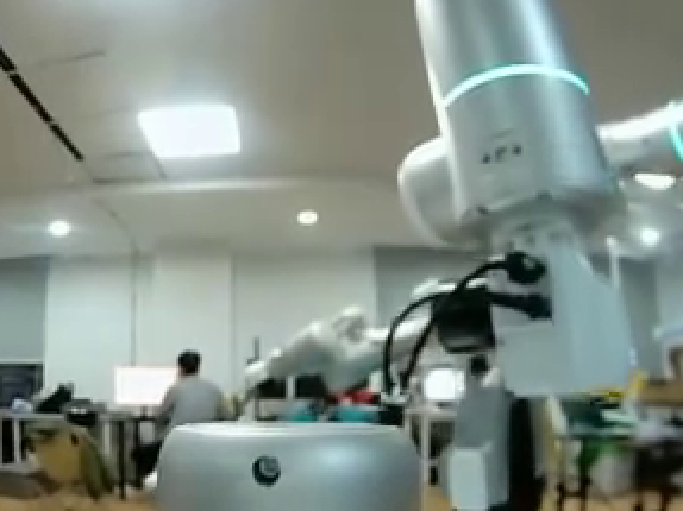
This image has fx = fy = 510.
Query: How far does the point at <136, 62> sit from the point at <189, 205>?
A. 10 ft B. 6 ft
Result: B
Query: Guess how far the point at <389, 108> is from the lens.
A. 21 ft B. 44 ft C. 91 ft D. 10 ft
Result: D
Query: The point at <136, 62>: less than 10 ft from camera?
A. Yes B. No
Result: A
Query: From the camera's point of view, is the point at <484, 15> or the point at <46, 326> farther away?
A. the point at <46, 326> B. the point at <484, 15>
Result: A
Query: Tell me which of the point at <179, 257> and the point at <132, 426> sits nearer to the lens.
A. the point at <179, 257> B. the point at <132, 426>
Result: B
